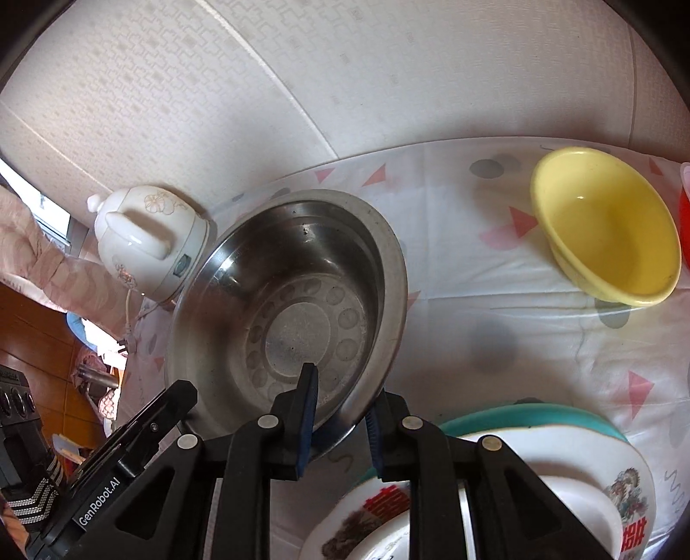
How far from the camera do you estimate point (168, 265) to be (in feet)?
0.931

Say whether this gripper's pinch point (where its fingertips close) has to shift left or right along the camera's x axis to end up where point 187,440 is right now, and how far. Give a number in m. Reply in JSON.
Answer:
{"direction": "left", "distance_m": 0.048}

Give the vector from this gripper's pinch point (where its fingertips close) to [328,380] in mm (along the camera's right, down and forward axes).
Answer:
(-8, 12, 26)

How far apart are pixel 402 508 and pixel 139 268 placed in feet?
1.159

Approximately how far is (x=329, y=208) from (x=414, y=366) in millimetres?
107

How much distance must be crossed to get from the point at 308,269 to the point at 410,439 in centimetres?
14.4

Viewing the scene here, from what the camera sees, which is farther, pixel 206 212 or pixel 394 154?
pixel 206 212

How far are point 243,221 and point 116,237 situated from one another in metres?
0.207

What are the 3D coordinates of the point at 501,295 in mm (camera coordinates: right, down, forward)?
(98, -3, 139)

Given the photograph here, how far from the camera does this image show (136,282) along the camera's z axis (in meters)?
0.271

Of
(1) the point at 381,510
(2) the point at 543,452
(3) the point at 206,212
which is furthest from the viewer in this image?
(3) the point at 206,212

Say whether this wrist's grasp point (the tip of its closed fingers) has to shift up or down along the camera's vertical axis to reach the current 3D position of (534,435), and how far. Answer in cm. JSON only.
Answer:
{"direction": "down", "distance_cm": 1.9}

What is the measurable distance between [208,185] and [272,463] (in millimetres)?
391

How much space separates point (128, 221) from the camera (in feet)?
0.655

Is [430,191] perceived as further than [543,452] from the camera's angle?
Yes

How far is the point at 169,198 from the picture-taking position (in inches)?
11.07

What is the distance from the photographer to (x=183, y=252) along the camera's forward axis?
0.968 ft

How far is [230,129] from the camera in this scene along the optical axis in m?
0.245

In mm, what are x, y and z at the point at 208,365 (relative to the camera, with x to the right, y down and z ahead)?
(-94, 46, 170)

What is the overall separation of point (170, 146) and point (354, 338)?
13.65 inches

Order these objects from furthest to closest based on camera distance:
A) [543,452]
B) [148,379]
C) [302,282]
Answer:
[148,379], [302,282], [543,452]

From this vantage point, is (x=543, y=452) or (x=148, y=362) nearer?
(x=543, y=452)

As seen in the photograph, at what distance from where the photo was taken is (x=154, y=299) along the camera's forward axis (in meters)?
0.314

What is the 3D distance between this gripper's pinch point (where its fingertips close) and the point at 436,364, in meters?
0.057

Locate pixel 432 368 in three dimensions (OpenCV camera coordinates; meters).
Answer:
(0.054, 0.039, 0.144)

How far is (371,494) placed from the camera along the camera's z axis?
0.098 meters

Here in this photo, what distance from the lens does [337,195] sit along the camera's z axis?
149 mm
